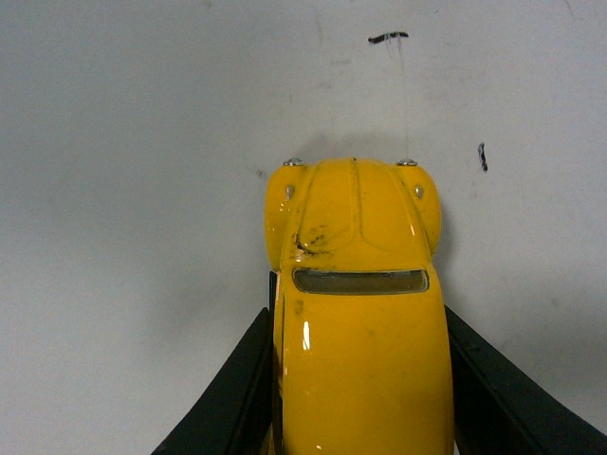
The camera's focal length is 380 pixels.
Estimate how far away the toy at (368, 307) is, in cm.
8.3
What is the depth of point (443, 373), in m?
0.08
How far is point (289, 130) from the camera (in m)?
0.13
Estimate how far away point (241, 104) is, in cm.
12.9
